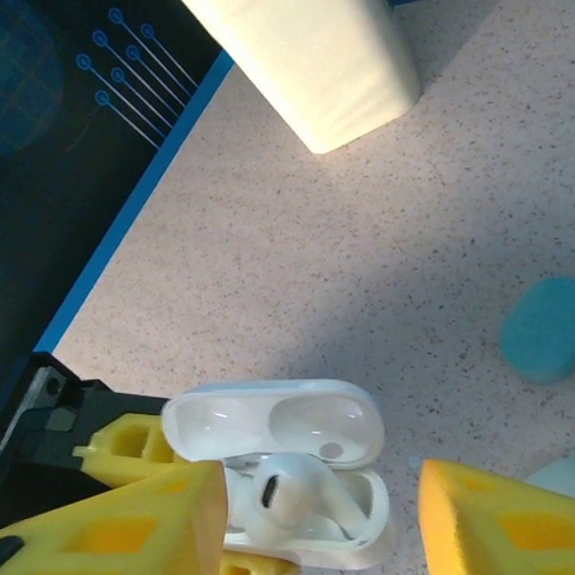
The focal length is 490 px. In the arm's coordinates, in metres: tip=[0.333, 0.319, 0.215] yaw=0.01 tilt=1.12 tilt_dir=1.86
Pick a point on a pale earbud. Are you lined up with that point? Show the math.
Pale earbud: pixel (270, 504)
Where the gripper would land if lowered vertically: (384, 511)
Gap right in the image ≈ -0.022 m
Gap up in the image ≈ 0.001 m
Image right, in the arm's axes = (cos(yaw), sin(yaw)) = (cos(0.01), sin(0.01)) = (1.000, 0.010)
Image up, in the arm's axes = (-sin(yaw), cos(yaw)) = (-0.010, 1.000)
Move = gap right × image right + gap up × image up = -0.022 × (1.000, 0.010) + 0.001 × (-0.010, 1.000) = (-0.022, 0.001) m
Target = tip + move = (0.333, 0.319) + (-0.022, 0.001) = (0.311, 0.320) m
Distance to move = √((-0.022)² + 0.001²) = 0.022 m
Lined up (within 0.02 m)? 0.022 ≥ 0.02, so no
